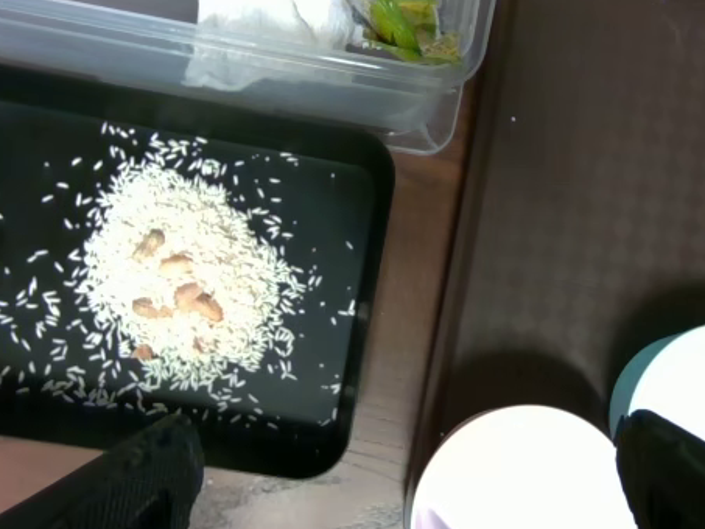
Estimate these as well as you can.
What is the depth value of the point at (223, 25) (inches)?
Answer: 12.3
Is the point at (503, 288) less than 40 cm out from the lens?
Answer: Yes.
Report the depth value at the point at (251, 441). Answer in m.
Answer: 0.298
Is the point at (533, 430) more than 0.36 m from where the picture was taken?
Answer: No.
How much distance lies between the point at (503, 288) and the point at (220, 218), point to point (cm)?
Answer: 17.7
